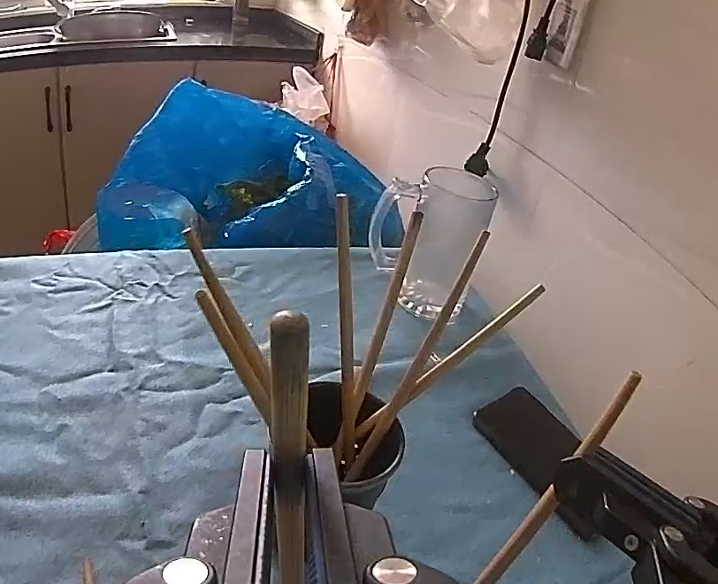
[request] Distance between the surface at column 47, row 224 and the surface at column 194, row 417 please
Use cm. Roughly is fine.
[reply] 129 cm
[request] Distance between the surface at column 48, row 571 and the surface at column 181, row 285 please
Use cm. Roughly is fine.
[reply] 34 cm
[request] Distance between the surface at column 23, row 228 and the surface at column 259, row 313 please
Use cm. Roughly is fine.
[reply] 122 cm
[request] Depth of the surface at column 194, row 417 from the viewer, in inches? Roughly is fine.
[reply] 16 in
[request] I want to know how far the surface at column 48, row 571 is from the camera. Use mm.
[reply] 276 mm
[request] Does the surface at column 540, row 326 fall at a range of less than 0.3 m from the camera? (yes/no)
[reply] No
